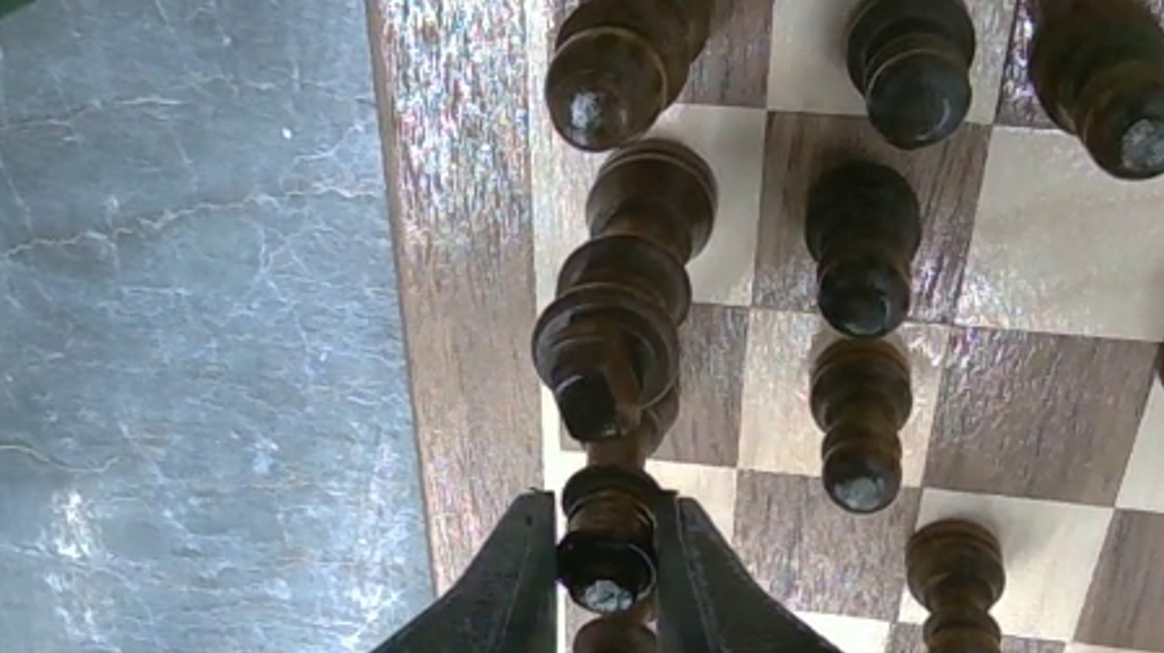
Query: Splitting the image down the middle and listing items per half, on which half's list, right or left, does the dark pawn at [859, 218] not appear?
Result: left
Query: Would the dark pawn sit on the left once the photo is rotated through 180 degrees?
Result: yes
